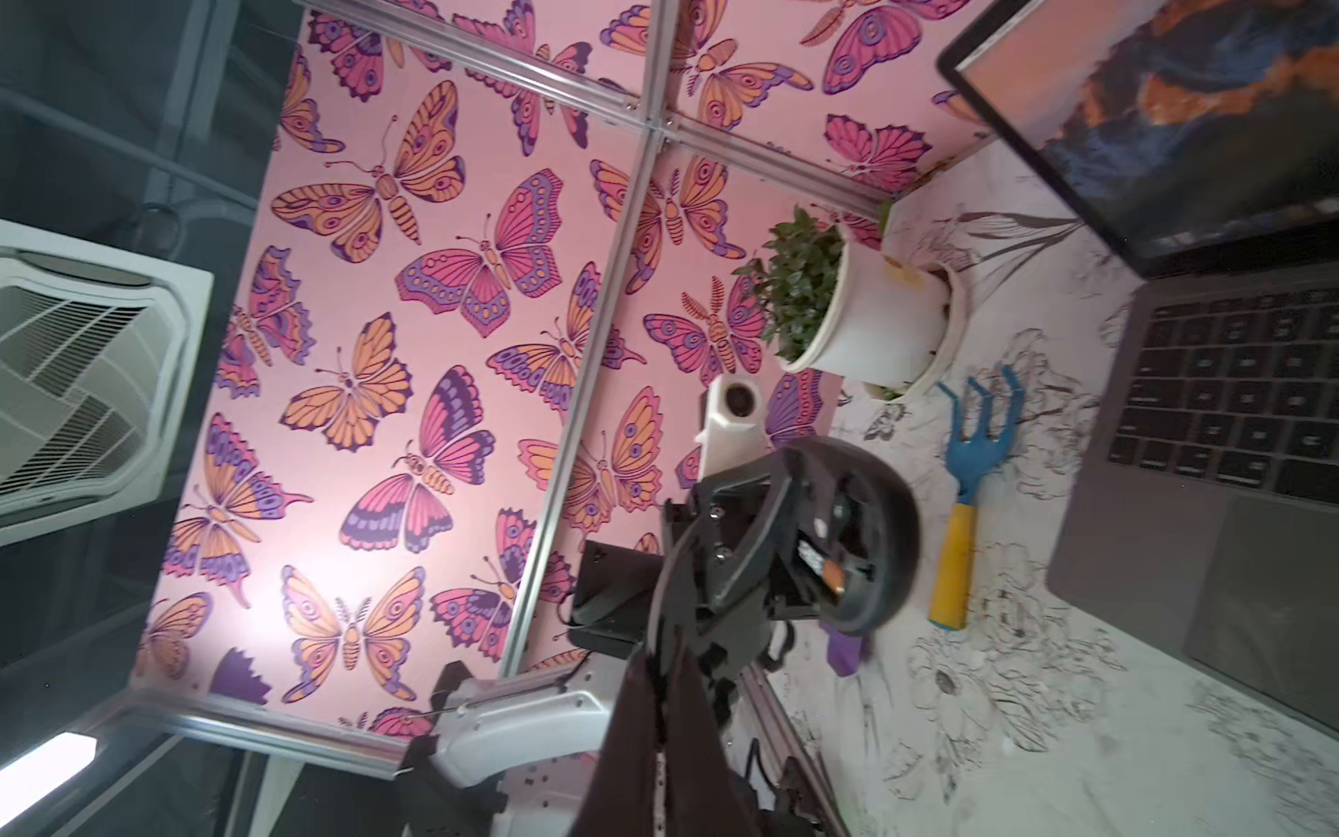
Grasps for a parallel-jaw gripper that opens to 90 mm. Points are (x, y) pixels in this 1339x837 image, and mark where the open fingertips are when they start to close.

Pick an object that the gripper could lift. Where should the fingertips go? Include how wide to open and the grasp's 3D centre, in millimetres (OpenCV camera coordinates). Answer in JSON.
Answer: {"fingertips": [[930, 567], [981, 558]], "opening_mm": 58, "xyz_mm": [263, 126, 416]}

